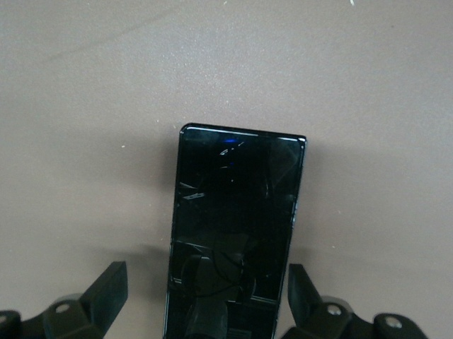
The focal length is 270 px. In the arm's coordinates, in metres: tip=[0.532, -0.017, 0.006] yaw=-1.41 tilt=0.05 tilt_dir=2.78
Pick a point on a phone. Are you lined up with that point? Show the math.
Phone: pixel (238, 174)
Where the gripper would land: (210, 270)
Offset right in the image ≈ 0.017 m
Offset up in the image ≈ 0.059 m
Image right, in the arm's axes = (cos(yaw), sin(yaw)) = (cos(-1.41), sin(-1.41)) = (0.160, -0.987)
Image up, in the arm's axes = (-sin(yaw), cos(yaw)) = (0.987, 0.160)
Move = offset right × image right + offset up × image up = 0.017 × (0.160, -0.987) + 0.059 × (0.987, 0.160) = (0.061, -0.007) m
New position = tip + move = (0.532, -0.017) + (0.061, -0.007) = (0.593, -0.024) m
Length of the move = √(0.061² + (-0.007)²) = 0.061 m
Lined up (within 0.02 m)? 0.061 ≥ 0.02, so no
